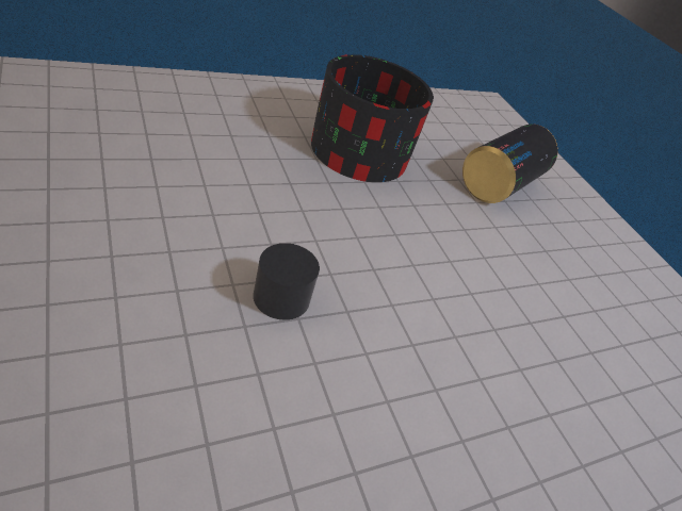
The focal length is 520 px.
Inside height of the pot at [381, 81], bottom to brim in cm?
8
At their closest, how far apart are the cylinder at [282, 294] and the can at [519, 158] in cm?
26
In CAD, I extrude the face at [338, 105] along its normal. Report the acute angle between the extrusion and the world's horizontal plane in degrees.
0
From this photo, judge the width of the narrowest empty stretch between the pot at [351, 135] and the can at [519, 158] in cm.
6
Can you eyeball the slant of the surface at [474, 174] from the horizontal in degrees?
90
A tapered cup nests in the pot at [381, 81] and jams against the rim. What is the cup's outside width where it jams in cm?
11
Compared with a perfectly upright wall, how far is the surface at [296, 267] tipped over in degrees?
90
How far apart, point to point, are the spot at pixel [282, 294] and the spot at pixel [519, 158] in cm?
33
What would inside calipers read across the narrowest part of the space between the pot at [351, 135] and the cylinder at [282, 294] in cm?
17
